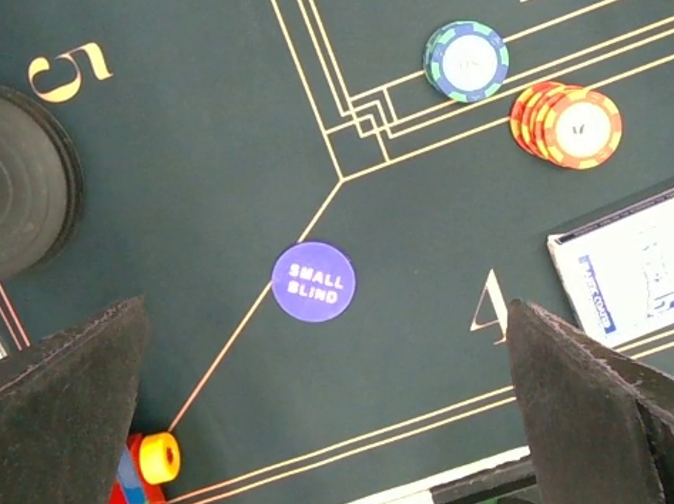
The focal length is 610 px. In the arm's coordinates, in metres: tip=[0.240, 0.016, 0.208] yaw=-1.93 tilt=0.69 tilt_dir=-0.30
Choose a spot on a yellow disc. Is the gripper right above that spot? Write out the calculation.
Yellow disc: pixel (158, 459)
Where the gripper would land: (357, 202)
Offset right in the image ≈ -0.112 m
Offset up in the image ≈ -0.149 m
Image right, in the arm's axes = (cos(yaw), sin(yaw)) = (cos(-1.93), sin(-1.93)) = (-0.352, -0.936)
Image up, in the arm's axes = (-sin(yaw), cos(yaw)) = (0.936, -0.352)
Move = offset right · image right + offset up · image up = -0.112 · (-0.352, -0.936) + (-0.149) · (0.936, -0.352) = (-0.100, 0.157) m
New position = tip + move = (0.240, 0.016) + (-0.100, 0.157) = (0.140, 0.173) m
Length of the move = √((-0.100)² + 0.157²) = 0.186 m
Lined up (within 0.02 m)? 0.186 ≥ 0.02, so no
